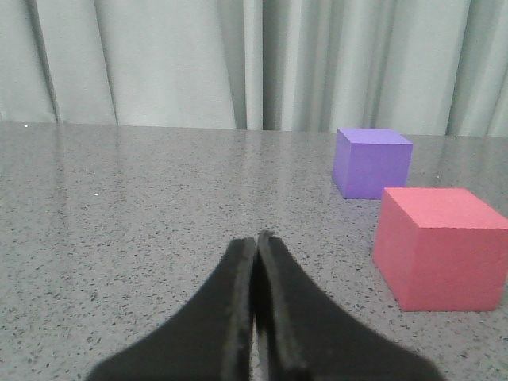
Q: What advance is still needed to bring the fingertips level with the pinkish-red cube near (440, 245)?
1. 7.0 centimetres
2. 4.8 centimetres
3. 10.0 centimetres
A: 3
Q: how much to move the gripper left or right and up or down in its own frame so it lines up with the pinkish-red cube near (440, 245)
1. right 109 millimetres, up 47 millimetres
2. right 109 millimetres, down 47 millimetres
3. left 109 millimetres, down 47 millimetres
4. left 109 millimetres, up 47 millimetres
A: 2
